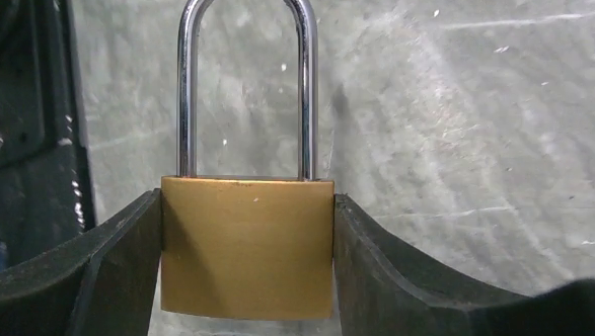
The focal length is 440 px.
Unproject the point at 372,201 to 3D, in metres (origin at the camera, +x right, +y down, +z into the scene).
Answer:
(0.030, 0.014, 0.184)

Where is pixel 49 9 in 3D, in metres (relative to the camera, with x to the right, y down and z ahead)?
(-0.147, -0.094, 0.245)

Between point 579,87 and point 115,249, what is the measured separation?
166mm

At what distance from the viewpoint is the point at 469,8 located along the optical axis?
0.589ft

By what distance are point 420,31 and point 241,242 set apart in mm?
115

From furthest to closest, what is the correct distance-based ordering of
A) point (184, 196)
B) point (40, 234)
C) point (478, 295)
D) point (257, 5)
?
1. point (40, 234)
2. point (257, 5)
3. point (184, 196)
4. point (478, 295)

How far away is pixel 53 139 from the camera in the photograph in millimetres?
235

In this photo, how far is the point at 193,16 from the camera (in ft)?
0.458

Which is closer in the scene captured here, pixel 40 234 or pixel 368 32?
pixel 368 32

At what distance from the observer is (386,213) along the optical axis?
7.14 inches

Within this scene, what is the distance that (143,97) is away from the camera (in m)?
0.225

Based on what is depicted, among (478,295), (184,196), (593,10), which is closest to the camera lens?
(478,295)

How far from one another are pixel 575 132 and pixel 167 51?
0.603 feet

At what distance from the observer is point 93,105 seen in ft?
0.772

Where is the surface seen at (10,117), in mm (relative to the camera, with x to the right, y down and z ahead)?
(-166, -29, 241)

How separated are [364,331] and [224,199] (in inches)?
2.41

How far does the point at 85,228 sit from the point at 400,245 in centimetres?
18.6

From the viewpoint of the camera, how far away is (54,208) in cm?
23.3

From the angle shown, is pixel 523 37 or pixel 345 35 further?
pixel 345 35

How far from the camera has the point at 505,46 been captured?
0.174 meters

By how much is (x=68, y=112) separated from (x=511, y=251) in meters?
0.225

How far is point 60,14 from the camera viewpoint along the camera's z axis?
0.803 ft

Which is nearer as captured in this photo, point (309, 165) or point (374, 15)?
point (309, 165)
